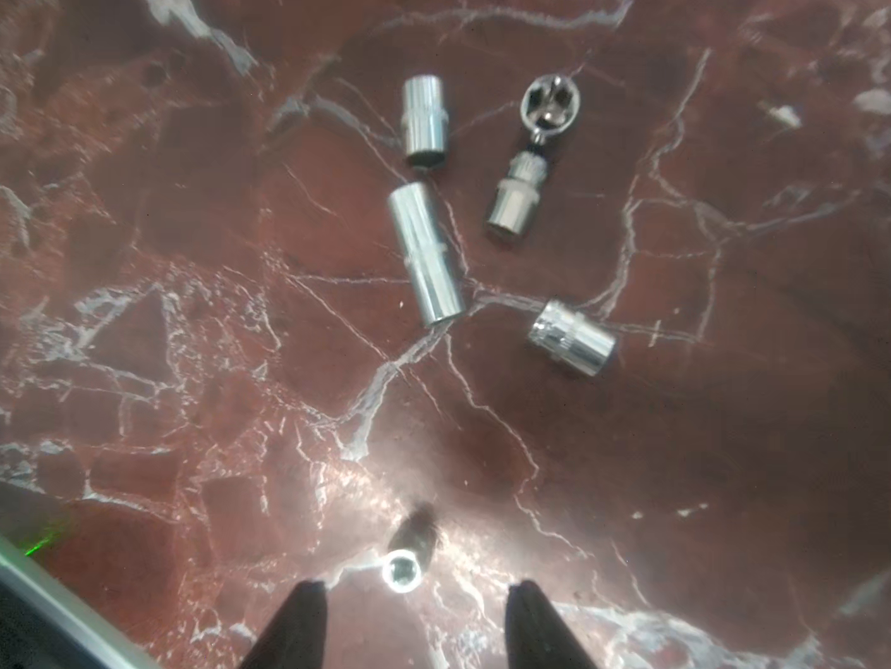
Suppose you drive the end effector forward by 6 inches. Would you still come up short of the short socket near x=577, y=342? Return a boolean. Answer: false
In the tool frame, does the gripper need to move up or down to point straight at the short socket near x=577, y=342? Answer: up
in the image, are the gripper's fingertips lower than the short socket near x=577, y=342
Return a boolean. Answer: true
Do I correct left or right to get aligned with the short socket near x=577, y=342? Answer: right
